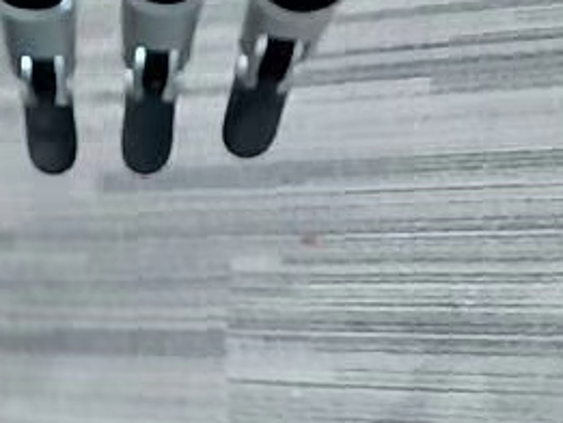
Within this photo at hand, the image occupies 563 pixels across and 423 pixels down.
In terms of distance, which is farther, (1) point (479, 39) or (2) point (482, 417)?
(1) point (479, 39)

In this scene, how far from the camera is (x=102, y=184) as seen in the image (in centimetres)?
68.8

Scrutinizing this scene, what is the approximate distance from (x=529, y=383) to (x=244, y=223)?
0.26 m

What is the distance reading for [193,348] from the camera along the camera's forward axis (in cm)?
60.6

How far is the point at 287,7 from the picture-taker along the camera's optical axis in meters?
0.13

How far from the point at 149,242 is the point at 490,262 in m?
0.29

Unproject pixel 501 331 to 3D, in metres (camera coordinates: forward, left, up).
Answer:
(0.608, -0.171, -0.099)

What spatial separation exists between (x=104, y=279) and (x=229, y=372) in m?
0.15

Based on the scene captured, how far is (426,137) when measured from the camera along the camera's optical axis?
0.69m

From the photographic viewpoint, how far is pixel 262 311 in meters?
0.62

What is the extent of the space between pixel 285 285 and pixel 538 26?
341 millimetres

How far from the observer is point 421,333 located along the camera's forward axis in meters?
0.61

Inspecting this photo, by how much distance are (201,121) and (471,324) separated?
0.32 m

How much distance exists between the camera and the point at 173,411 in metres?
0.58

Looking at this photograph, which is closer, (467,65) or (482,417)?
(482,417)

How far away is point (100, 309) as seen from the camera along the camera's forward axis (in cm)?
62.6

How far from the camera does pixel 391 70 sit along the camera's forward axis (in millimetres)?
725

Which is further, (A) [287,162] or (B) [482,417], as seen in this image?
(A) [287,162]

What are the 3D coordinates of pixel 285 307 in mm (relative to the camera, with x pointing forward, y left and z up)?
(621, -4, -86)

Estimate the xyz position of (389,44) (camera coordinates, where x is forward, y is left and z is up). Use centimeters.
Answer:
(73.8, -9.8, 16.1)

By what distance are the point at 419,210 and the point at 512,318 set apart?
11.8 centimetres
